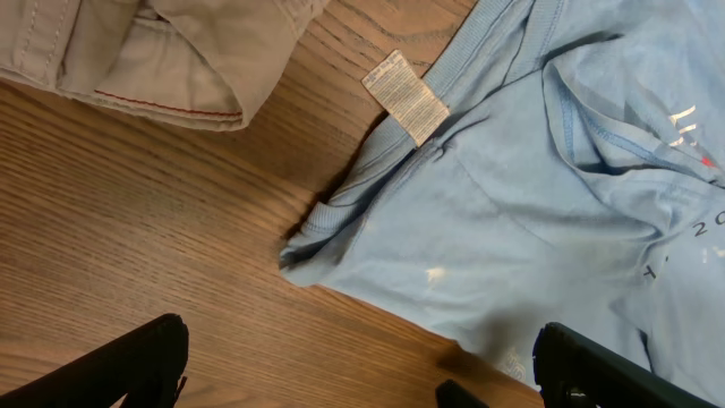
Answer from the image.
Operator: Check if pixel <78, 43> is closer to camera than pixel <571, 132>.
Robot: yep
